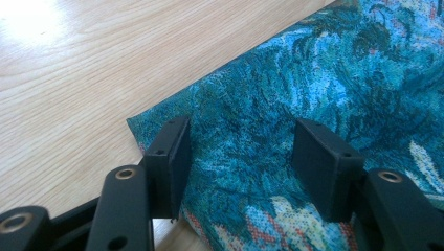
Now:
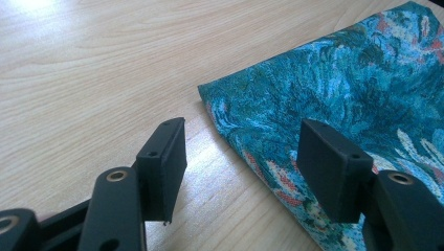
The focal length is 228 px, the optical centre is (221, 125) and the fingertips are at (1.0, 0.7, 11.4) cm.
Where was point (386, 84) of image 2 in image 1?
[398, 79]
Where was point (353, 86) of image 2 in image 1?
[350, 86]
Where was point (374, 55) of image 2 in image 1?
[376, 39]
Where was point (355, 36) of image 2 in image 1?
[344, 15]
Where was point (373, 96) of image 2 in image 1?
[381, 99]
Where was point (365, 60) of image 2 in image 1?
[364, 47]
